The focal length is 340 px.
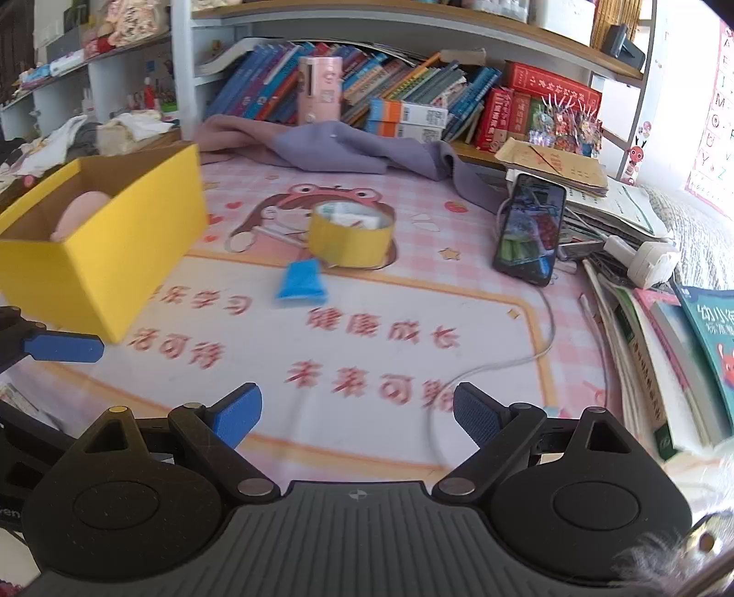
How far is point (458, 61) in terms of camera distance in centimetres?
54.9

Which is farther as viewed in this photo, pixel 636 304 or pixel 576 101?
pixel 576 101

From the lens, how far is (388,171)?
57.8 centimetres

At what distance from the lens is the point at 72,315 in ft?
0.812

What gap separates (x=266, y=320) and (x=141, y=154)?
0.937 ft

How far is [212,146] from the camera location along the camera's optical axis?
55.7 cm

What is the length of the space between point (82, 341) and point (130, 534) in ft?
0.576

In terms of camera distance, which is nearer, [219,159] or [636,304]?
[636,304]

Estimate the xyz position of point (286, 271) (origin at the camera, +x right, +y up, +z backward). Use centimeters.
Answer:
(-6.6, 3.4, -32.6)

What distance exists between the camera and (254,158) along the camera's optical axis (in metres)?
0.590

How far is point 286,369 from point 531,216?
347mm

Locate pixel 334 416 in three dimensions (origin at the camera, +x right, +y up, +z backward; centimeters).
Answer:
(-1.5, -8.0, -24.1)

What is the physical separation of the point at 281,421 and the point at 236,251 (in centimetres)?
22.4

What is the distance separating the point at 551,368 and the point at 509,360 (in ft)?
0.147

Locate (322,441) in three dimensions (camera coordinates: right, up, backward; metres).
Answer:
(-0.022, -0.094, -0.226)

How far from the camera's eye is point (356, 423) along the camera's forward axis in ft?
0.781

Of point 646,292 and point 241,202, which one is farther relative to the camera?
point 241,202

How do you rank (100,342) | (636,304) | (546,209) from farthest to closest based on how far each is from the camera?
(546,209)
(636,304)
(100,342)

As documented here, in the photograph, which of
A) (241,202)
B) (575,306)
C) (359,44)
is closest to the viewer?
(575,306)

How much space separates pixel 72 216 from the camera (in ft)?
1.057

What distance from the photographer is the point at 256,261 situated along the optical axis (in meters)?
0.368

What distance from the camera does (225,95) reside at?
25.39 inches

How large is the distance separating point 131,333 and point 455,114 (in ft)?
2.187
